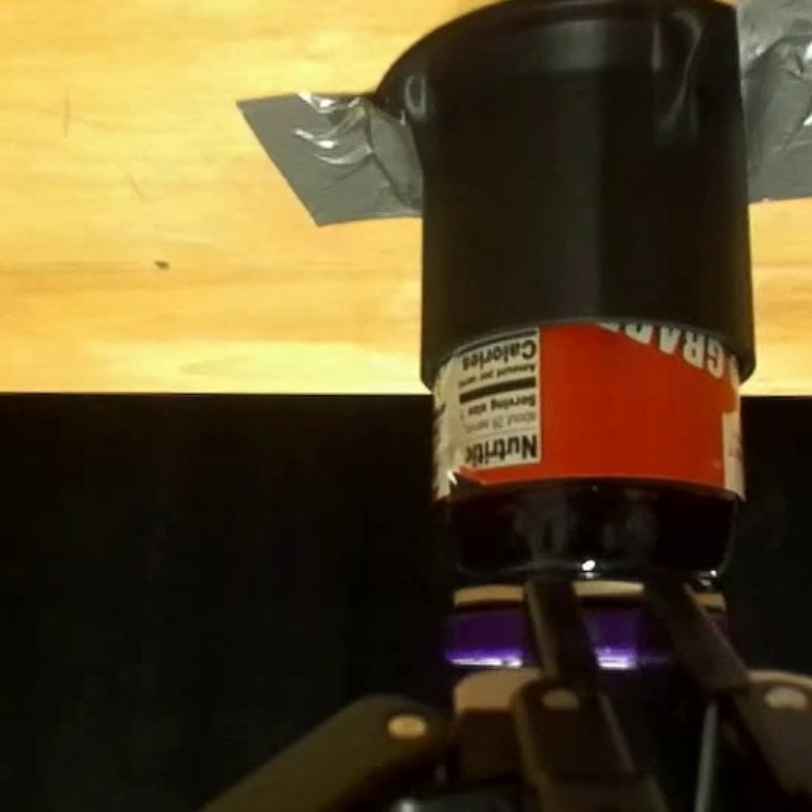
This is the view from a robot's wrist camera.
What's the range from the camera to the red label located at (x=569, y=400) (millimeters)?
226 mm from the camera.
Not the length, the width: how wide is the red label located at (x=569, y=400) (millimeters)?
I'd estimate 33 mm.
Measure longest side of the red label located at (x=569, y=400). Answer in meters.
Approximately 0.068 m.
